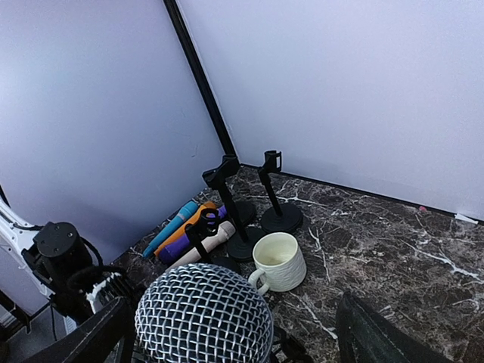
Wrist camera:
Query: Shifting my gaze from the white mug at pixel <281, 270> to the microphone at pixel <187, 211> in this shot, do my eyes move right or left?
Result: left
Query: Keeping the white mug at pixel <281, 270> visible while masking the microphone at pixel <187, 211>, from which side of the image should a card slide in: right or left?
Result: left
